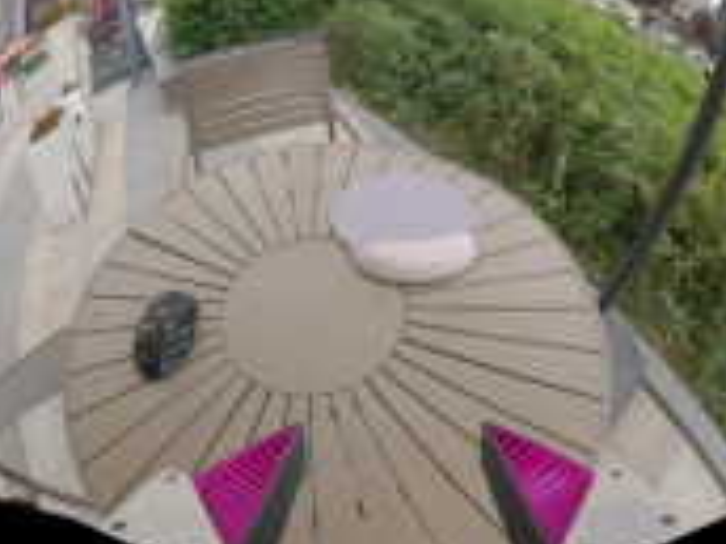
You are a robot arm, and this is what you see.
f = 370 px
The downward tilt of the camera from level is 50 deg.
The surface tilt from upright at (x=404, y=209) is 89 deg.
